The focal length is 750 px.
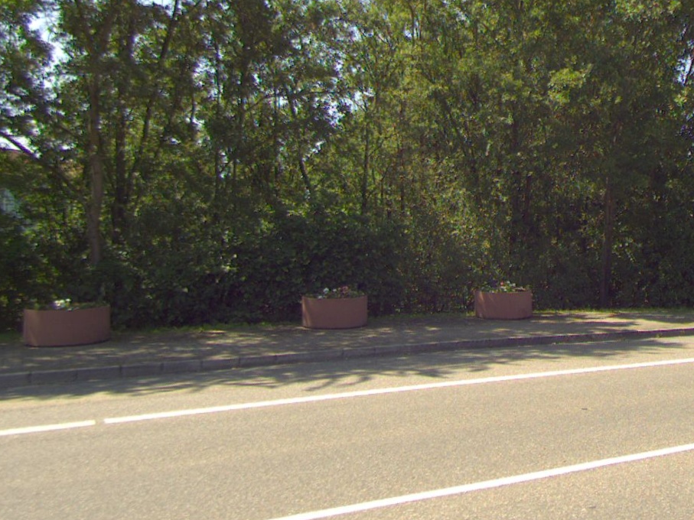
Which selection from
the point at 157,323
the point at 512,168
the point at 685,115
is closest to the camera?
the point at 157,323

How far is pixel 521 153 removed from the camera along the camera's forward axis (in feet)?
56.9

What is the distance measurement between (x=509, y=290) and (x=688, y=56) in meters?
10.0

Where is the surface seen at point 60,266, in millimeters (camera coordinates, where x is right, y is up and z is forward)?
(-5616, -85, 16166)

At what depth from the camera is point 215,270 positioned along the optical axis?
14708 millimetres

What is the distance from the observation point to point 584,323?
13245 millimetres

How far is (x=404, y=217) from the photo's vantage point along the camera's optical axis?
16759mm

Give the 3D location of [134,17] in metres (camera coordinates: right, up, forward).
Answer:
(-3.79, 4.23, 14.19)

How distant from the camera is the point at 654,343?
11.1m

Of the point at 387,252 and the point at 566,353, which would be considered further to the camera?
the point at 387,252

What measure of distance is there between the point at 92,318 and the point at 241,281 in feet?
9.94

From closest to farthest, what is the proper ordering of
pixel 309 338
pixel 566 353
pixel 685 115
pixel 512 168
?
pixel 566 353
pixel 309 338
pixel 685 115
pixel 512 168

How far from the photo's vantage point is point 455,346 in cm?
1153

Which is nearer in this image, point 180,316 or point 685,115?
point 180,316

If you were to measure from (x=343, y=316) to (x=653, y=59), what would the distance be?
41.5 feet

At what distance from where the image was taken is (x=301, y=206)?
16.8 m

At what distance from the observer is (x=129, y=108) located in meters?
15.7

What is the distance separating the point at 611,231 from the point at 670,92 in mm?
4778

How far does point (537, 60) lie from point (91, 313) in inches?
403

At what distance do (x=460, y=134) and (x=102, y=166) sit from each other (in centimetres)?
834

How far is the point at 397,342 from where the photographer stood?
11.8 meters

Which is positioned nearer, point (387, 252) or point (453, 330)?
point (453, 330)

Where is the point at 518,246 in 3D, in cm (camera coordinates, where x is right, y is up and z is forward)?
(418, 30, 1799)
